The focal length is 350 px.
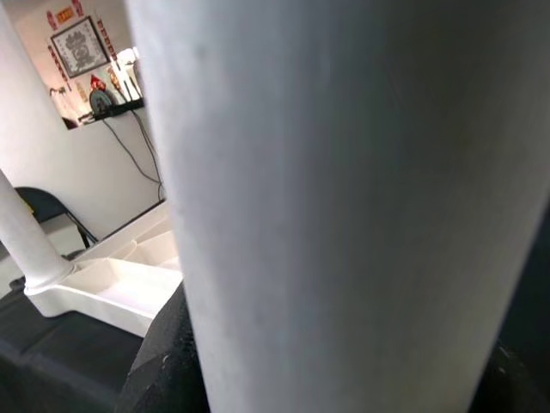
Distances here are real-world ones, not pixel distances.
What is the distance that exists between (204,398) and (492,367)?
0.174ft

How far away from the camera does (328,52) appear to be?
0.132ft

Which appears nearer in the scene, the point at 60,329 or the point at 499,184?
the point at 499,184

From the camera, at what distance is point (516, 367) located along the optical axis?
0.207 ft

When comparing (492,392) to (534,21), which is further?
(492,392)

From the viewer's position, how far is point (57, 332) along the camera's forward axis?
0.324 metres

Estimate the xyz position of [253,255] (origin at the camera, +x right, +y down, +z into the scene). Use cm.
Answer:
(-0.3, 0.7, 5.0)

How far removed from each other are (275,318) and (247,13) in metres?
0.041

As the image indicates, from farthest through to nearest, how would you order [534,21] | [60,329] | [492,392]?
[60,329], [492,392], [534,21]

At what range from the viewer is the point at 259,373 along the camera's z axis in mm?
57

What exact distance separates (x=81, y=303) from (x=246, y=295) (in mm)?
332

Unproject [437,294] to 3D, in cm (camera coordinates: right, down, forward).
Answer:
(2.4, 1.3, 5.0)

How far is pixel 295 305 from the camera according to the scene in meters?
0.051

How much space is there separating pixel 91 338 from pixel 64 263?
0.110 m

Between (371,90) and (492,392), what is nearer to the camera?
(371,90)

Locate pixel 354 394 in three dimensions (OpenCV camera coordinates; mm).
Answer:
(13, 32, 57)

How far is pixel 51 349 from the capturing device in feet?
0.997

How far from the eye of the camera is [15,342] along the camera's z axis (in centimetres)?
33.1

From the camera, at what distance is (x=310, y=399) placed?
0.059 m

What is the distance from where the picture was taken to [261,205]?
0.047 m

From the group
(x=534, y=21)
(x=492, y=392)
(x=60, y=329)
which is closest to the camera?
(x=534, y=21)

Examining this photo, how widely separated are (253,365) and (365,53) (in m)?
0.049

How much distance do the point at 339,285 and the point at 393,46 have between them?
31 millimetres
